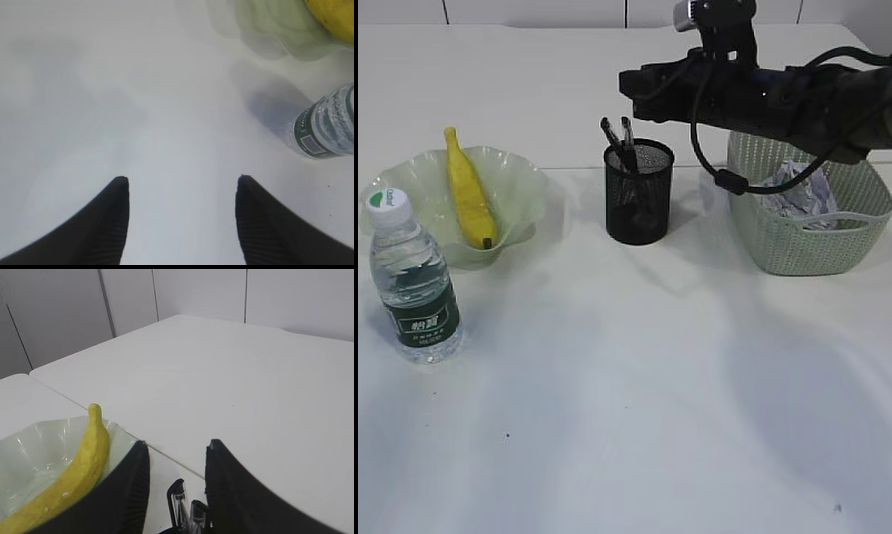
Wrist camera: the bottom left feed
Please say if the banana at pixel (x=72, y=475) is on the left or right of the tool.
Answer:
left
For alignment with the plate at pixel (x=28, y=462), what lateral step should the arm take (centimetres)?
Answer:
19.9 cm left
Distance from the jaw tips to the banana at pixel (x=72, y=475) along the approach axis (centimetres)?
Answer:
~16.3 cm
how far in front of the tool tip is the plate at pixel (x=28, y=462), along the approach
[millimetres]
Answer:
~207 mm
